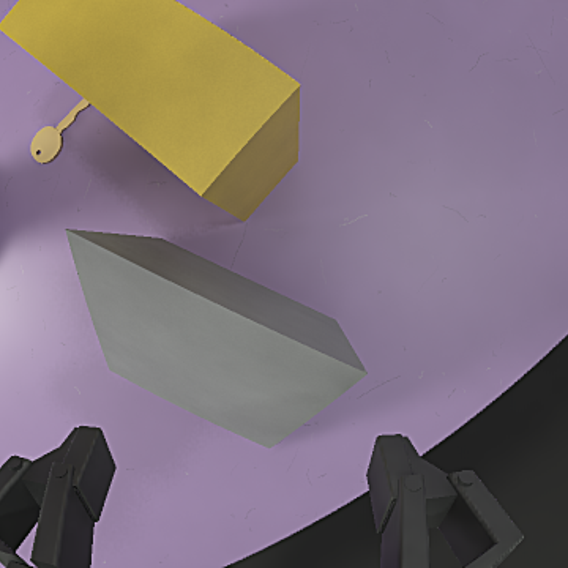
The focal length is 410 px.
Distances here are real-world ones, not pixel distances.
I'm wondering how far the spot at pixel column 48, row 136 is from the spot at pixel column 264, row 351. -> 219 mm
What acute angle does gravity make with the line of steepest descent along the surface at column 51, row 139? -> 89°
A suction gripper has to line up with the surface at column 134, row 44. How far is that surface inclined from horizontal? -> 0°
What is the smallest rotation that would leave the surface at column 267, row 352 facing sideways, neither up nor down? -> 40°
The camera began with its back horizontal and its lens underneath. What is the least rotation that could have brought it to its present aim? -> 5°
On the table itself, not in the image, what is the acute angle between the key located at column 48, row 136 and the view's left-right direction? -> 51°
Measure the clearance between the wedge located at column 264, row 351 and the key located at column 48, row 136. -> 98 mm
